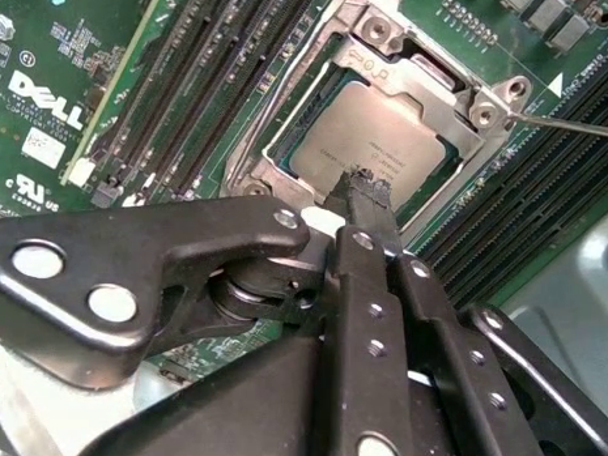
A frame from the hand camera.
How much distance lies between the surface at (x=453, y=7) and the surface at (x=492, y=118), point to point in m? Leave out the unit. 0.037
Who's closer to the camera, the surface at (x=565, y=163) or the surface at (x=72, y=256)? surface at (x=72, y=256)
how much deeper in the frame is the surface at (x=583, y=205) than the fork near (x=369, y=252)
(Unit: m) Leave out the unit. fork not visible
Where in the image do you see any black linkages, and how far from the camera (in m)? (x=137, y=268), 0.078 m
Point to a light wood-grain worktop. not in this picture
